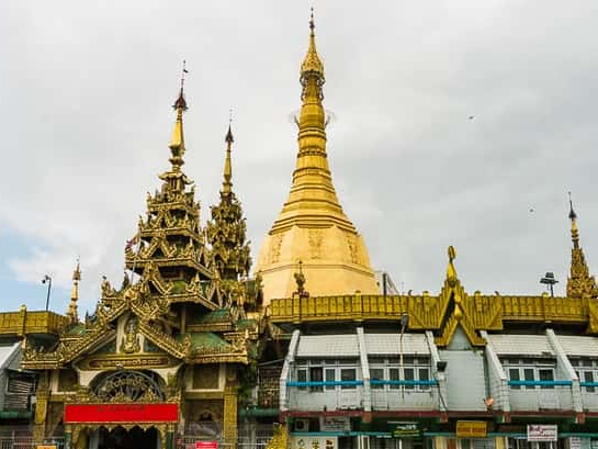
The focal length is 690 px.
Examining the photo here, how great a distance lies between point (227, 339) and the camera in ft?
93.9

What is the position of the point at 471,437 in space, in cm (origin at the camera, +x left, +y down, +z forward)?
(-684, 846, 2771)

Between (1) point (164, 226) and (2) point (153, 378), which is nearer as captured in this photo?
(2) point (153, 378)

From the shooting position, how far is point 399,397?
91.8 ft

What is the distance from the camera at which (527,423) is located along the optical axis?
28047 mm

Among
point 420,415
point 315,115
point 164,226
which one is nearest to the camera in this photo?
point 420,415

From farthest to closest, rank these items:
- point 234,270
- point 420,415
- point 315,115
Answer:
point 315,115 → point 234,270 → point 420,415

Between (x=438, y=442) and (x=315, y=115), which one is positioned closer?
(x=438, y=442)

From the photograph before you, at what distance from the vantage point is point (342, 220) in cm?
4938

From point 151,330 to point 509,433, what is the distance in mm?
14831

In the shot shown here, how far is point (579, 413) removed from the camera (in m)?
26.9

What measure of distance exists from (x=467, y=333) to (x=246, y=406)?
9893 millimetres

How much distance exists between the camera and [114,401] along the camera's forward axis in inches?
1070

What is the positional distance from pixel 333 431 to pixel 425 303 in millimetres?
6955

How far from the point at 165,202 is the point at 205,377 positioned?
30.3 ft

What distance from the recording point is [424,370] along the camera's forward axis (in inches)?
1156

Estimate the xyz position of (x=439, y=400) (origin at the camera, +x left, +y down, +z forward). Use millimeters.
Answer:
(-5524, 6911, 27434)

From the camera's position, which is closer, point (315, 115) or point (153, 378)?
point (153, 378)

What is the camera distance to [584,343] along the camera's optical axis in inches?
1217

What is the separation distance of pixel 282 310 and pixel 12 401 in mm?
13116

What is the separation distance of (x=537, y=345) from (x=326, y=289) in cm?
1680

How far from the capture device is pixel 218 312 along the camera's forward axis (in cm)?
3030

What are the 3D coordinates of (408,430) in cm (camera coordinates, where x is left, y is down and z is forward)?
(-429, 807, 2724)
